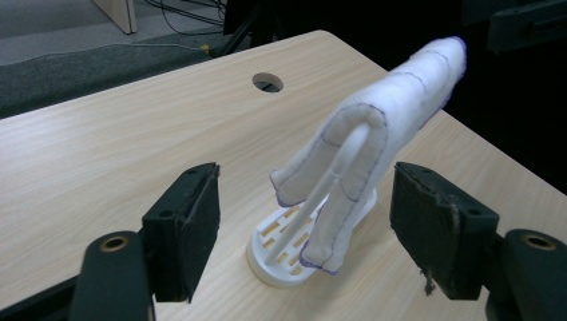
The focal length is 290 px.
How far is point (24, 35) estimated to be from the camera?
4.118ft

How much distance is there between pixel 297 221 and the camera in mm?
179

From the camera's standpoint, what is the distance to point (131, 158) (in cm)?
30.3

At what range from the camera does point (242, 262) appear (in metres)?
0.265

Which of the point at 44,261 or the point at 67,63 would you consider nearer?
the point at 44,261

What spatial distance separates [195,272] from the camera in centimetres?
7.6

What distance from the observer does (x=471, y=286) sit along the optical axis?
6.8 centimetres

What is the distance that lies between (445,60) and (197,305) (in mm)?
253

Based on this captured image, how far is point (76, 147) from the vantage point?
0.294 m

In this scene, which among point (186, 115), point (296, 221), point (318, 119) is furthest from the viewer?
point (318, 119)

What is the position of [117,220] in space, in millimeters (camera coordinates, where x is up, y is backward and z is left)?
(-53, -259, 150)

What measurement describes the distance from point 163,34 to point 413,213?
5.652 ft

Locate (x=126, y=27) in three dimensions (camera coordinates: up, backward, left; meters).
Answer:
(0.661, -1.427, 0.779)

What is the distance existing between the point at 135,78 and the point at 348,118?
53.67 inches

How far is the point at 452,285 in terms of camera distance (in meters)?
0.069

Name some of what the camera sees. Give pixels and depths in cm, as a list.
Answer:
- cloth (393, 100): 14.0 cm

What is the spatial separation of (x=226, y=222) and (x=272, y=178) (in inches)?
3.76

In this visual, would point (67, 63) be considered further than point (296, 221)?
Yes
